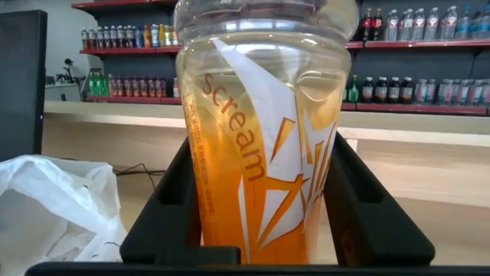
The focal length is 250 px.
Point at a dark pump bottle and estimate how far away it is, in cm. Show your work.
Position in the image: (368, 87)
Edge pixels: (367, 77), (367, 102)
Apparent span = 102 - 77 = 25 px
True span ~ 16.6 cm
Depth = focal length * true span / apparent span = 250 * 16.6 / 25 = 166.0 cm
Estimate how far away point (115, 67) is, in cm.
208.8
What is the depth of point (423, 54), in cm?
159.9
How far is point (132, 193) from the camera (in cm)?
50.6
